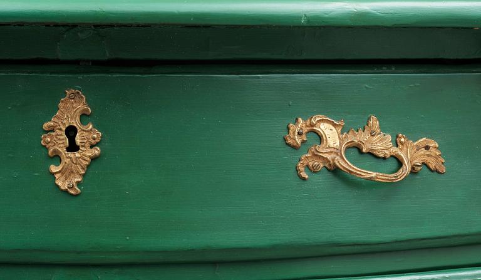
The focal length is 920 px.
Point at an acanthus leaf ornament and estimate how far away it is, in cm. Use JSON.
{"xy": [365, 144], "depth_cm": 81.3}
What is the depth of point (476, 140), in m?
0.839
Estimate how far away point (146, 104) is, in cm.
79.2
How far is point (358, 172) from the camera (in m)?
0.797
